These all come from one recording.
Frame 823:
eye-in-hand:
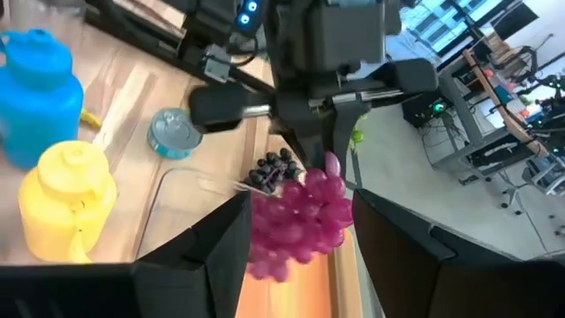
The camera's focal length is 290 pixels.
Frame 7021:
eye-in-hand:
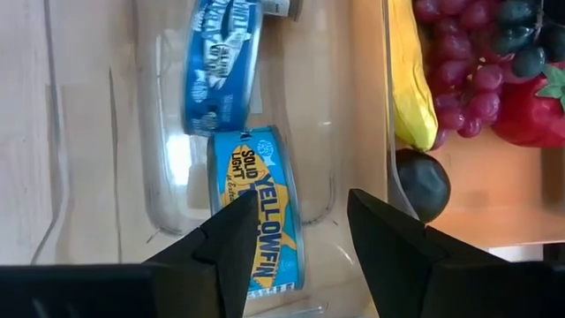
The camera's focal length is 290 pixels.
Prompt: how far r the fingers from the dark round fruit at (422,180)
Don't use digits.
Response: eleven centimetres

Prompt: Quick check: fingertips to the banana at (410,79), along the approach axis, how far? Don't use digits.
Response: ten centimetres

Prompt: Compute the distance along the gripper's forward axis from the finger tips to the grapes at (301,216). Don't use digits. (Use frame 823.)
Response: eight centimetres

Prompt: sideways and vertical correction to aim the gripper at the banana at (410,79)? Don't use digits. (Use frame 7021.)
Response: eight centimetres right and four centimetres up

